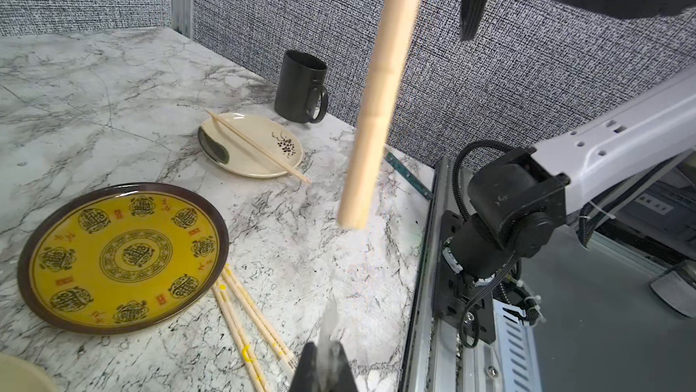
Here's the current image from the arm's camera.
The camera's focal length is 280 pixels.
Q1. Give me the width of the black mug, please. I need it in mm. Number only.
A1. 88

Q2. depth from camera for the black mug
I need it in mm. Number only.
A2. 481

